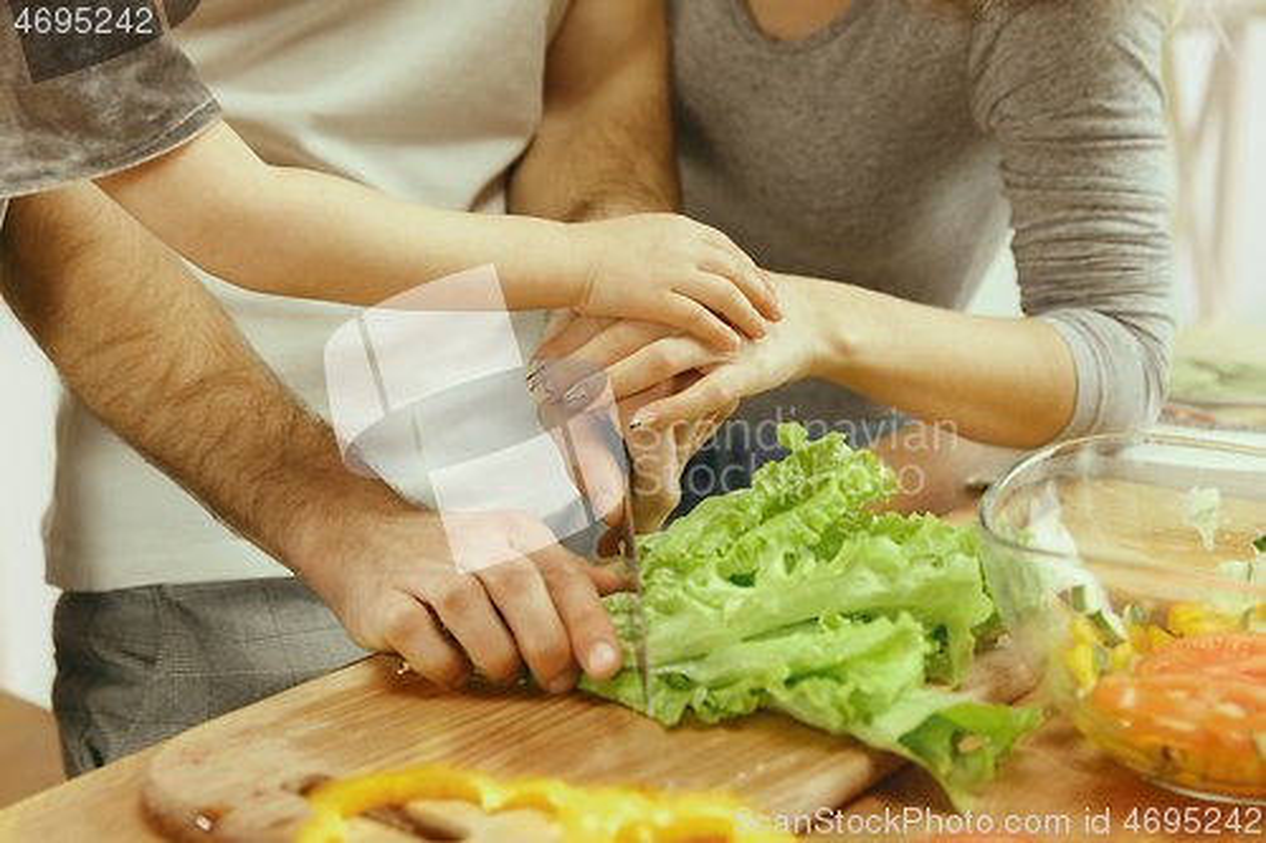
### Please estimate the real-world length of the wooden cutting board seen at [500, 748], taking its longest visible dimension. [inches] Round it.
about 18 in

### What is the direct line distance between the knife blade seen at [636, 591] and the wooden cutting board seen at [500, 748] in inches? Round it.
about 5 in

